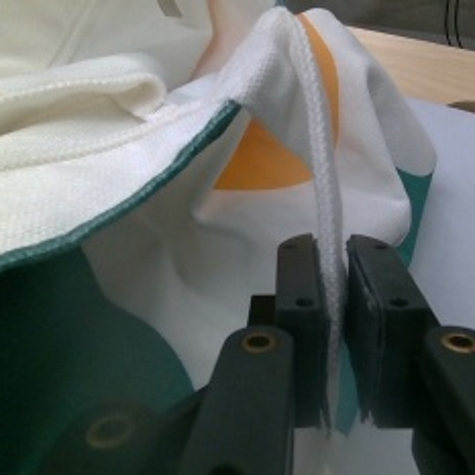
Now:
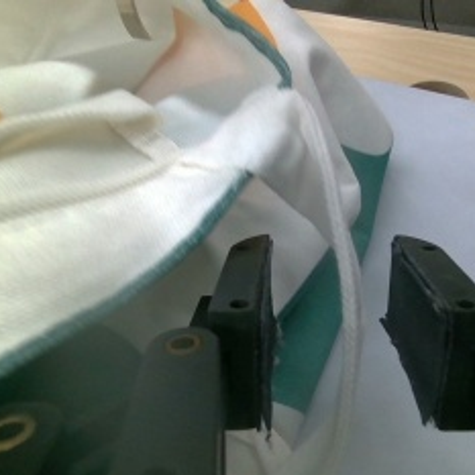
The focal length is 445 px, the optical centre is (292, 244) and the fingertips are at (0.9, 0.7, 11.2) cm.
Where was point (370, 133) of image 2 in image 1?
[416, 153]
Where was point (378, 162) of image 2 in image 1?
[422, 182]
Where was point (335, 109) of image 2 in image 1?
[387, 128]
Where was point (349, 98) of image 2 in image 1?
[398, 118]
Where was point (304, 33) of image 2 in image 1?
[358, 50]
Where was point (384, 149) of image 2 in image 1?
[428, 170]
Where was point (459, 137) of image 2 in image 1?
out of view
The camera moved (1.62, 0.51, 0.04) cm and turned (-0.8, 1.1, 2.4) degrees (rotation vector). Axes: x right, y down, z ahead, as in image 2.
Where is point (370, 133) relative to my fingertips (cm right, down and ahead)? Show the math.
Same point in image 1: (416, 153)
Lens distortion: small
With the camera's turn undone = (416, 153) rotated by (0.8, -1.1, -2.4) degrees = (403, 142)
Disparity in x = 403 - 370 = 33 px
Pixels from centre = 403 - 292 = 111 px
Depth = (focal length × move right - pixels from centre × move ahead) / disparity = (445 × 1.62 - 111 × 0.04) / 33 = (720.9 - 4.44) / 33 = 716.46 / 33 = 21.7 cm
Right of the camera = (x - centre x) × depth / focal length = (370 - 292) × 21.7 / 445 = 3.8 cm
Down from the camera = (y - centre y) × depth / focal length = (133 - 244) × 21.7 / 445 = -5.4 cm
From the fingertips = (right, down, depth) - fingertips = (3.8, -5.4, 21.7) - (0.9, 0.7, 11.2) = (2.9, -6.1, 10.5) cm
Between the fingers? no
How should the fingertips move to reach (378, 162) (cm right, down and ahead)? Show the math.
Same point in image 1: (422, 182)
Lens distortion: small
With the camera's turn undone = (422, 182) rotated by (0.8, -1.1, -2.4) degrees = (410, 171)
Disparity in x = 410 - 378 = 32 px
Pixels from centre = 410 - 292 = 118 px
Depth = (focal length × move right - pixels from centre × move ahead) / disparity = (445 × 1.62 - 118 × 0.04) / 32 = (720.9 - 4.72) / 32 = 716.18 / 32 = 22.4 cm
Right of the camera = (x - centre x) × depth / focal length = (378 - 292) × 22.4 / 445 = 4.3 cm
Down from the camera = (y - centre y) × depth / focal length = (162 - 244) × 22.4 / 445 = -4.1 cm
From the fingertips = (right, down, depth) - fingertips = (4.3, -4.1, 22.4) - (0.9, 0.7, 11.2) = (3.4, -4.8, 11.2) cm
Between the fingers? no
